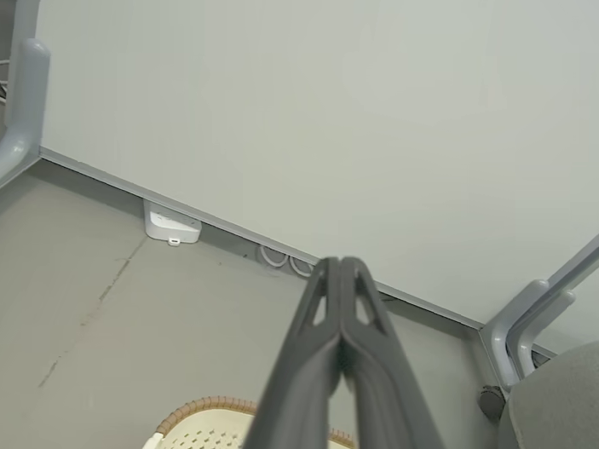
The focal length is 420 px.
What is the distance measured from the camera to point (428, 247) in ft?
2.511

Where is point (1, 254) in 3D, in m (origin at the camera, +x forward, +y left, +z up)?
(0.629, 0.419, -0.043)

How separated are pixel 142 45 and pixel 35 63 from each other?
0.157 meters

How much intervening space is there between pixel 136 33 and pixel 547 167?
2.136 feet

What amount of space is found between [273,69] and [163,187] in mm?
280

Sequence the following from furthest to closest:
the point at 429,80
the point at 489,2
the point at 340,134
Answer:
the point at 340,134 → the point at 429,80 → the point at 489,2

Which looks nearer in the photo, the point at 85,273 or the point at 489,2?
the point at 489,2

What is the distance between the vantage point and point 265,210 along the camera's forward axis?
747 millimetres

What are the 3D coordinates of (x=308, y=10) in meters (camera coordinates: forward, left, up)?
(0.561, -0.013, 0.282)

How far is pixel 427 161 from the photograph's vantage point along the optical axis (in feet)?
2.181

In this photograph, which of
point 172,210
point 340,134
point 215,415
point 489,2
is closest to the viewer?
point 215,415

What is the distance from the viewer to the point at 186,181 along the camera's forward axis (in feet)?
2.380

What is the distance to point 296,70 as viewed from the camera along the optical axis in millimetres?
606

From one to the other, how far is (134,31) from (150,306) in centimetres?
39.3

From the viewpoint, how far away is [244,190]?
0.728 meters

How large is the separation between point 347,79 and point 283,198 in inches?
8.91

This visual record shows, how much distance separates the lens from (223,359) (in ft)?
2.111

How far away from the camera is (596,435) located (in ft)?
1.591

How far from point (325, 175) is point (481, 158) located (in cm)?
25.7

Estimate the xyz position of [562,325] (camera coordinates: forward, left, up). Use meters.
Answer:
(0.867, -0.590, -0.226)

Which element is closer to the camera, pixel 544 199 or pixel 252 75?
pixel 252 75

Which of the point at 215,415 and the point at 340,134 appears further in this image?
the point at 340,134

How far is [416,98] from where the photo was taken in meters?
0.611
